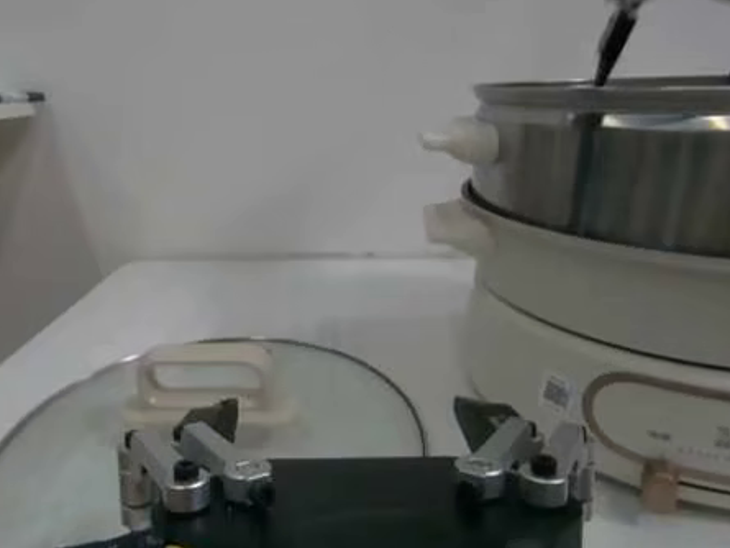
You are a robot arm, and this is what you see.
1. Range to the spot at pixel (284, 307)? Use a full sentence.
The camera sees the spot at pixel (284, 307) at a depth of 22.4 inches.
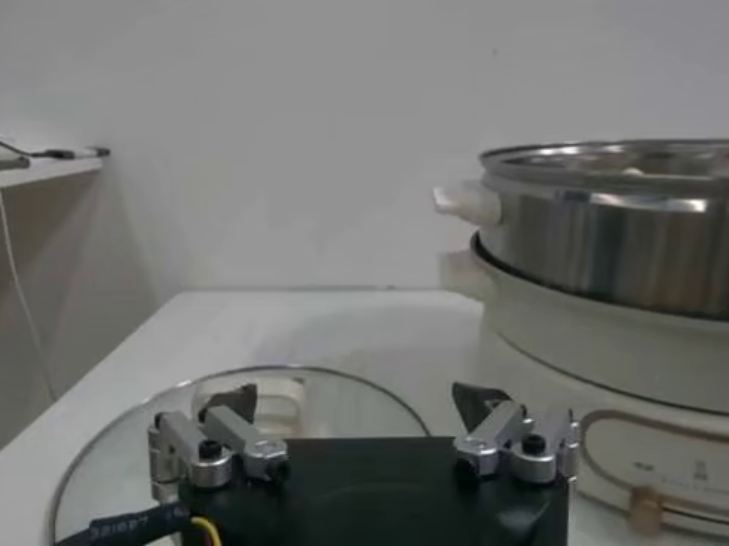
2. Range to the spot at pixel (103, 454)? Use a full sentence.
The camera sees the spot at pixel (103, 454) at a depth of 14.9 inches.
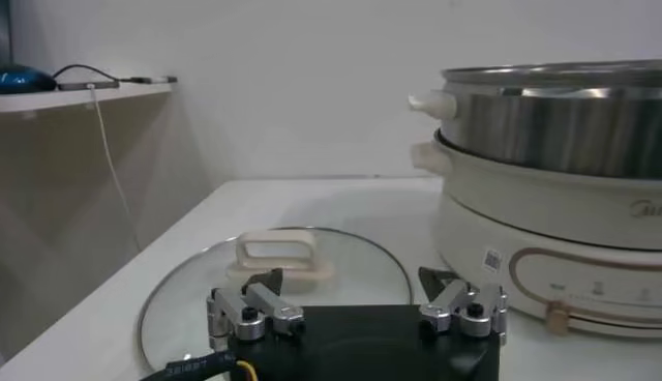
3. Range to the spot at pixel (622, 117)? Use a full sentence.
The camera sees the spot at pixel (622, 117) at a depth of 8.8 inches.
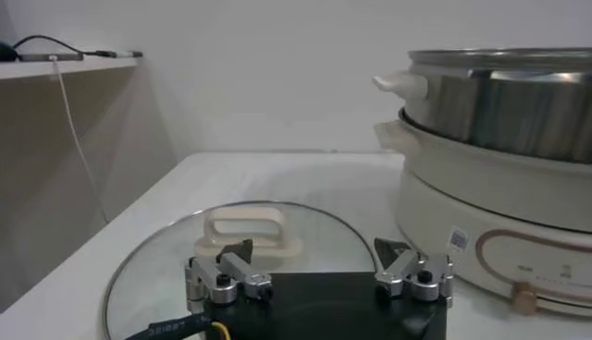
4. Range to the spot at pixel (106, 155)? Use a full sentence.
The camera sees the spot at pixel (106, 155) at a depth of 28.8 inches.
